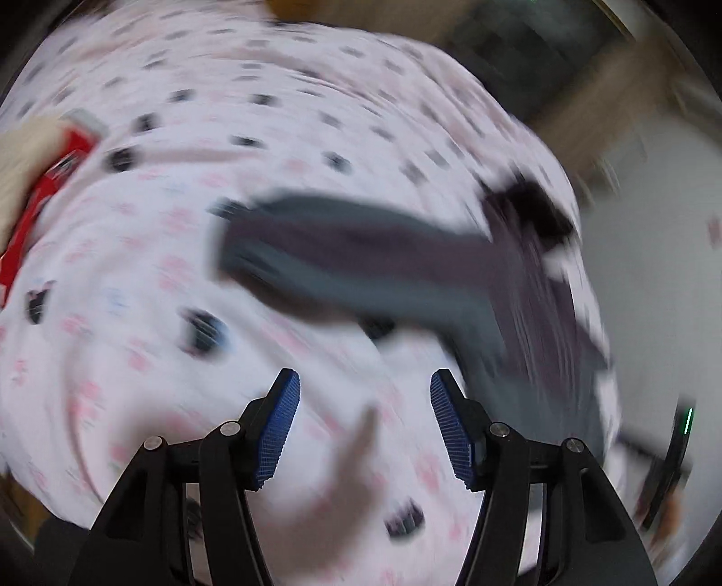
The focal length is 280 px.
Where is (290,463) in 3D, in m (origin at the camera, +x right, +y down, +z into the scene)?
(-0.039, 0.087, 0.130)

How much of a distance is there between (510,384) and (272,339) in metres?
0.210

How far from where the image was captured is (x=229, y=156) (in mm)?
226

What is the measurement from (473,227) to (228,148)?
0.357 metres

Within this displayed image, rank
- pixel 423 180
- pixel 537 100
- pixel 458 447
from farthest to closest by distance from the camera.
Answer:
pixel 537 100, pixel 423 180, pixel 458 447

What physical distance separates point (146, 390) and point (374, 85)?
75.7 centimetres

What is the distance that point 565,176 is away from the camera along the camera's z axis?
70.8 centimetres

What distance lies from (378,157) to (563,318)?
1.347 feet

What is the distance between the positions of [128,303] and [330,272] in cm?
13.4

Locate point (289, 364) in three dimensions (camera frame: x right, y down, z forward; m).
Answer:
(-0.041, 0.035, 0.152)

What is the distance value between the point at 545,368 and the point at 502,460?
311 millimetres

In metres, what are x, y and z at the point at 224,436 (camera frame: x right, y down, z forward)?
(-0.041, 0.040, 0.069)

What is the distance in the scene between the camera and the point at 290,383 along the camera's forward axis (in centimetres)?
10.9

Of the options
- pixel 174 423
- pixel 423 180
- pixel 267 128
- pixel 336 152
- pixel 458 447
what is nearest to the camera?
pixel 458 447

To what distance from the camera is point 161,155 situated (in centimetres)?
18.2

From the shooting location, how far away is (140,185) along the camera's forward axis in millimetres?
159

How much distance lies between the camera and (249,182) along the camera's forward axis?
22.2 cm

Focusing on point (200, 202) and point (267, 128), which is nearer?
point (200, 202)

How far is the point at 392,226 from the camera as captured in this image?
0.806 feet

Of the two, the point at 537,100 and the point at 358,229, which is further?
the point at 537,100

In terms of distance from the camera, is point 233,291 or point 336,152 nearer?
point 233,291

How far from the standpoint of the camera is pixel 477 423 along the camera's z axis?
79 mm

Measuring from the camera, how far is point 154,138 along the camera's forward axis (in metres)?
0.184
